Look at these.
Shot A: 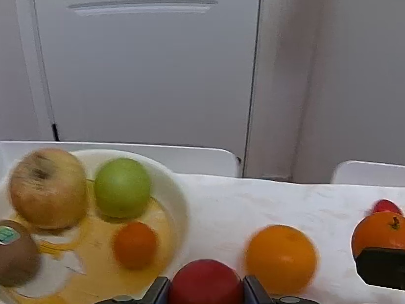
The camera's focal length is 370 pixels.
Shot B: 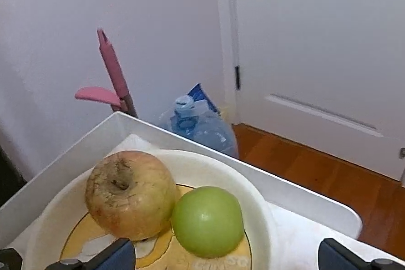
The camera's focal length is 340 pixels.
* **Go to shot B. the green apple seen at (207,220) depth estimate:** 23 centimeters
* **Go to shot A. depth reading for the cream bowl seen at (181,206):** 32 centimeters
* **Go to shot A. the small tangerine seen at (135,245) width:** 4 centimeters
